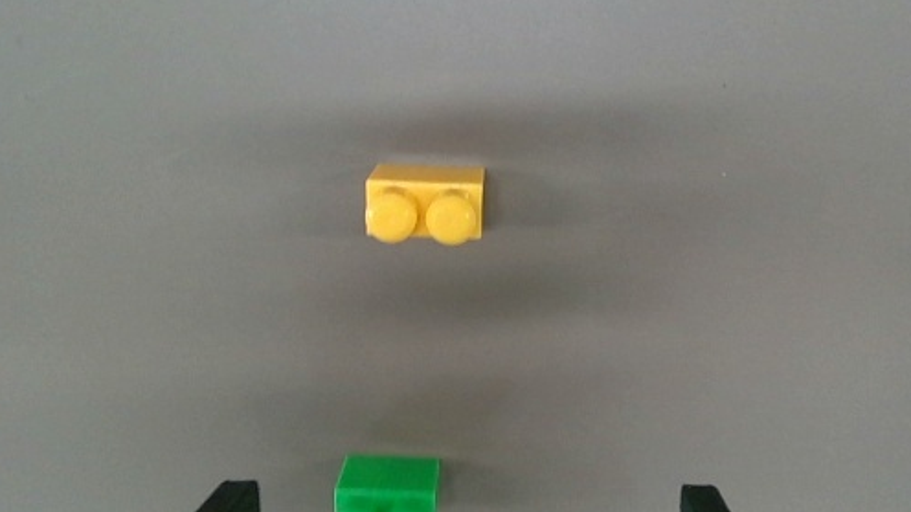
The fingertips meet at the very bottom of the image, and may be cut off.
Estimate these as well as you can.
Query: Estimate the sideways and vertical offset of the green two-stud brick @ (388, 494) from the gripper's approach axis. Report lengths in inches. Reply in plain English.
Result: The alignment correction needed for the green two-stud brick @ (388, 494) in the end effector's frame is 2.8 in to the left and 5.0 in down.
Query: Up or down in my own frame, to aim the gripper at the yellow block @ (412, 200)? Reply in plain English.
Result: In the end effector's frame, the vertical direction toward the yellow block @ (412, 200) is up.
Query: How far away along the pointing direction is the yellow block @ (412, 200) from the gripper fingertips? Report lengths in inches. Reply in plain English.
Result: The forward distance from the fingertips along the gripper's pointing direction to the yellow block @ (412, 200) is 8.6 in.
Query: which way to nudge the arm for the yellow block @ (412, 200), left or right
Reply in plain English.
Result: Measured against the claw, the yellow block @ (412, 200) lies left.
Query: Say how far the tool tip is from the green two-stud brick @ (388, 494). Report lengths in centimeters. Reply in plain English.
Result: Measured from the fingertips, the green two-stud brick @ (388, 494) is 30.8 cm away.
